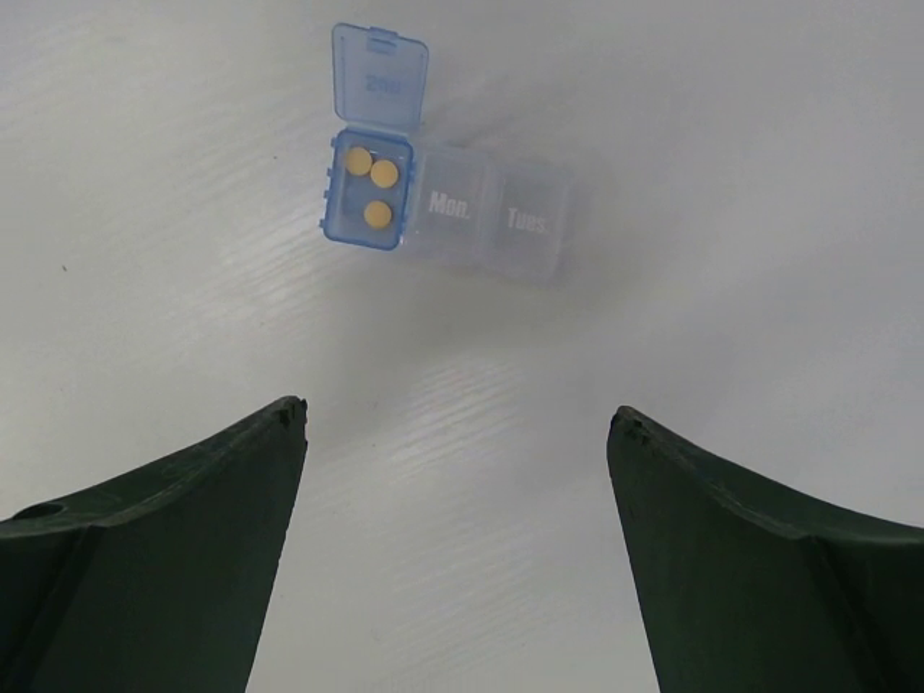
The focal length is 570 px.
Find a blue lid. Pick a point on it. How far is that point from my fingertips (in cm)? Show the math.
Where the fingertips would meet: at (453, 414), depth ≈ 14.9 cm
Blue lid: at (380, 65), depth ≈ 16.5 cm
Forward = object depth − fingertip depth = 16.5 − 14.9 = 1.6 cm
Right of the fingertips ≈ -2.2 cm
Down from the fingertips ≈ -10.0 cm
Straight-line distance = √(forward² + right² + down²) = √(1.6² + (-2.2)² + (-10.0)²) = 10.4 cm
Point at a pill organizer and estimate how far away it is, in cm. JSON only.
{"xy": [402, 194], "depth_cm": 20.5}
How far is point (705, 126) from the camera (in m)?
0.222
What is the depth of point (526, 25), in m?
0.207
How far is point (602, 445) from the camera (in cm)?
25.0
